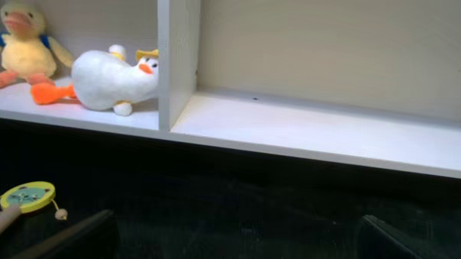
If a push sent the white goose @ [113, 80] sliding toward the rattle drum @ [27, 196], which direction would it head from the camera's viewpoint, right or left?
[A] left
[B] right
A
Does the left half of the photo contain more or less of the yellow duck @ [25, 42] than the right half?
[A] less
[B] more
B
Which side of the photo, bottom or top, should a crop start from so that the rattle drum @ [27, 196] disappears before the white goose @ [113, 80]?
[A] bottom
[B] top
A
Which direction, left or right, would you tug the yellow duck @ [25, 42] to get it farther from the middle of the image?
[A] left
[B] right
A
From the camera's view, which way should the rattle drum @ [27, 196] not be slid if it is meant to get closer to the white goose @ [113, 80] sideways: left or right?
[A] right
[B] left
B
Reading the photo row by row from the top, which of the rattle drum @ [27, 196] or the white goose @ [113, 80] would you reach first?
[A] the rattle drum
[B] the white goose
B
